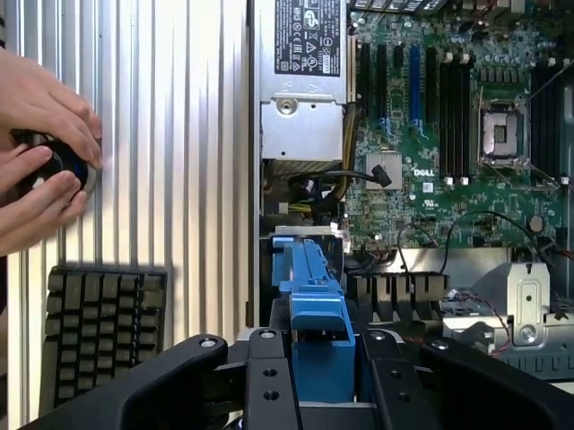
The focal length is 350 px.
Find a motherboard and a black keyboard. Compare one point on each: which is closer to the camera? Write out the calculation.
Motherboard: at (459, 125), depth ≈ 43.9 cm
Black keyboard: at (104, 320), depth ≈ 39.0 cm
Depths: 39.0 < 43.9
Answer: black keyboard
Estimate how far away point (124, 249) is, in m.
0.42
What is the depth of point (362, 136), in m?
0.43
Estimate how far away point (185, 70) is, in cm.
43.0
